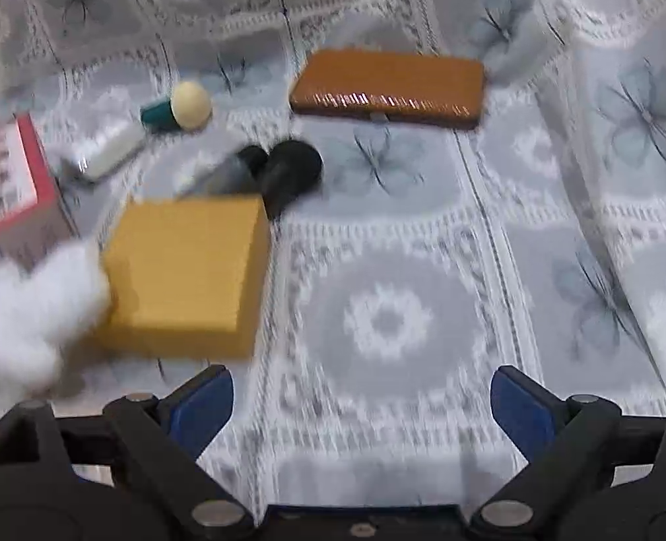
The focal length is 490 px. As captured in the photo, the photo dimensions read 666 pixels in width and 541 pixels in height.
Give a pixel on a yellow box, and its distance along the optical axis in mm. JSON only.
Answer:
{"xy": [189, 272], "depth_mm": 232}

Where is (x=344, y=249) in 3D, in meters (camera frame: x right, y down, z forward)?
(0.006, -0.012, 0.277)

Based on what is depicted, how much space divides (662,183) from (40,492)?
0.989ft

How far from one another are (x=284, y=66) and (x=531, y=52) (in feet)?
0.683

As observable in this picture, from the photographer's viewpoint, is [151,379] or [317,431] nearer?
[317,431]

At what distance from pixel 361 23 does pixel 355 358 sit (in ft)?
0.930

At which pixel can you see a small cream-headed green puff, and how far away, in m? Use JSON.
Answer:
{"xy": [179, 107], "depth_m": 0.345}

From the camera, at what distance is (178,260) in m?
0.237

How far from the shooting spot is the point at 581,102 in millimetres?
265

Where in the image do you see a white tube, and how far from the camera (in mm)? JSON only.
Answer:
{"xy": [106, 154], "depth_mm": 340}

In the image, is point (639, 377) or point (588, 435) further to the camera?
point (639, 377)

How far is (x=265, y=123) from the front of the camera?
1.188 ft

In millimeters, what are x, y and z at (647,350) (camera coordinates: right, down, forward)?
(157, 42, 210)

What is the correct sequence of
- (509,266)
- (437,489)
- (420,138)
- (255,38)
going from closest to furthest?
(437,489)
(509,266)
(420,138)
(255,38)

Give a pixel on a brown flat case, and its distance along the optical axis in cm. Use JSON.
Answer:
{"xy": [390, 88], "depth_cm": 35.2}

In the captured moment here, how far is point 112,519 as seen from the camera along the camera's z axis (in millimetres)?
58

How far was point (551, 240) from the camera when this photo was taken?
26.0 cm

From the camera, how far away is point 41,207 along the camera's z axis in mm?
234

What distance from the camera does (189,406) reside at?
4.42 inches

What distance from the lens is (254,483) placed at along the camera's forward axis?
0.624 feet

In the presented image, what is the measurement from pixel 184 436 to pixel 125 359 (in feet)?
0.482

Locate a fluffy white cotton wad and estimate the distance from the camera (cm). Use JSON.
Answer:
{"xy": [24, 320], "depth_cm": 20.5}
